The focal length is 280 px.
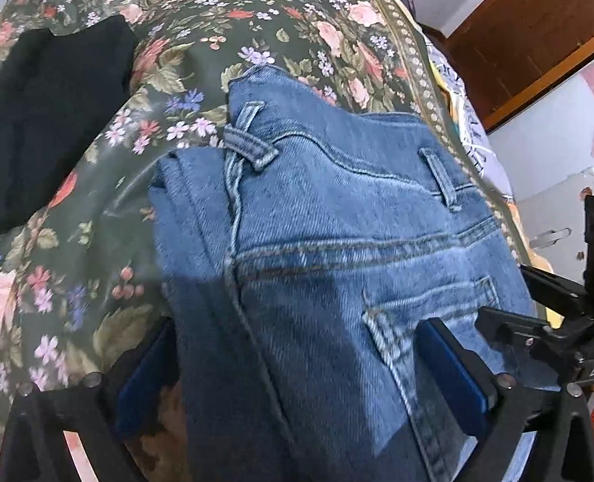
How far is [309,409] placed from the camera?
82 millimetres

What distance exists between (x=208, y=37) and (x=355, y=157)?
0.480 feet

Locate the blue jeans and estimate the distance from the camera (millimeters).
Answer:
[344, 243], 107 millimeters

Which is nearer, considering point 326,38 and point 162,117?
point 162,117

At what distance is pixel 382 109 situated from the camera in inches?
11.33

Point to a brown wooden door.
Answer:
(541, 23)

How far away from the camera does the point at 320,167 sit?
0.395 feet

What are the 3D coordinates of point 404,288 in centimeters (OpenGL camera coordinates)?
(4.6, -2.1, -11.4)

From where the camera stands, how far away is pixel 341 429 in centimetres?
8.0

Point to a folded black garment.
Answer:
(41, 114)

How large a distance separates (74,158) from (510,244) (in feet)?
1.527

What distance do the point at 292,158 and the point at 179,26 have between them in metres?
0.186

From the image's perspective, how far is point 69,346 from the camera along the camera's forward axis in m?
0.093

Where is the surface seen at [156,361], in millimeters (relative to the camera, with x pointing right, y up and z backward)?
(-48, -41, -82)

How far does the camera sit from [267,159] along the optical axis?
113mm

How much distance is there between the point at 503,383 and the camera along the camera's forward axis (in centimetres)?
5.9

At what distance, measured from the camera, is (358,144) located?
150mm

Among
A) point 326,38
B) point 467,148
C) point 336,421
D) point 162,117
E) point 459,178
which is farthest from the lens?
point 467,148

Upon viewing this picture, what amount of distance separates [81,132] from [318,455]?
244 millimetres

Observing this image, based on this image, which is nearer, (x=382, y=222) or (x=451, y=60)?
(x=382, y=222)
